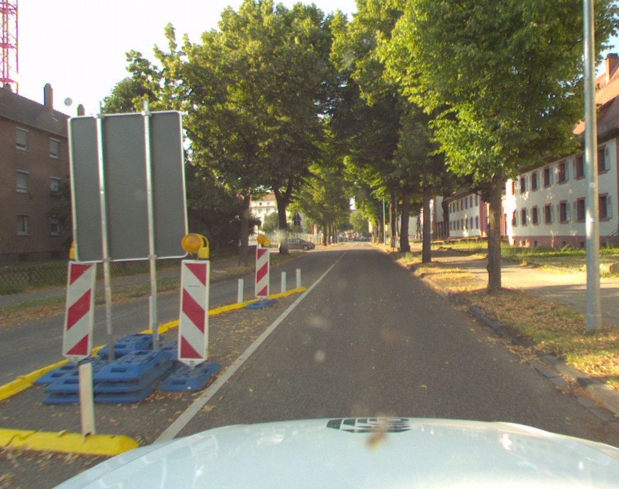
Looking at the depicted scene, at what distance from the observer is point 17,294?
14.9 metres

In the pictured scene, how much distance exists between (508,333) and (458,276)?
860 centimetres

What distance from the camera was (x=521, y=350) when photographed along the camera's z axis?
6252mm

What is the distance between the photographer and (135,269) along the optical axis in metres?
21.5

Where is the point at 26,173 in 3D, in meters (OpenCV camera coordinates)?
(-18.33, -4.70, 35.31)

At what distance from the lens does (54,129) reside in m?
39.7

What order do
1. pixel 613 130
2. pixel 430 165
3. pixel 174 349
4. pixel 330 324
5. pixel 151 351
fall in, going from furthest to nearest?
pixel 613 130, pixel 430 165, pixel 330 324, pixel 174 349, pixel 151 351

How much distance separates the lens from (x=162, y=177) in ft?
19.1

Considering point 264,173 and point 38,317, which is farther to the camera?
point 264,173

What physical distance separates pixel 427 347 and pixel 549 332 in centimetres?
177

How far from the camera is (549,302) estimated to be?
925cm

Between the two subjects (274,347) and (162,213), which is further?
(274,347)

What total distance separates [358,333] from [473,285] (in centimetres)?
583

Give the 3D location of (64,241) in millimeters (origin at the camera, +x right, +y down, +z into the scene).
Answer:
(-17762, -247, 39330)

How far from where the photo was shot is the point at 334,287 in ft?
49.0

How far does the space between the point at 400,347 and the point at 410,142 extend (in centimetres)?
1568

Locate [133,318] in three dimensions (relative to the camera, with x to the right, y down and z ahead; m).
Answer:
(-3.31, 1.40, 10.21)

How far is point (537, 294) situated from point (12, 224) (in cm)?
3318

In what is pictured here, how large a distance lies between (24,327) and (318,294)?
6.34 metres

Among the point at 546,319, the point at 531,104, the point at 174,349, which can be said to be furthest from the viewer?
the point at 531,104

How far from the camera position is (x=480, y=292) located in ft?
36.7

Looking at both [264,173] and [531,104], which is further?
[264,173]

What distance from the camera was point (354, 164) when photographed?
126ft
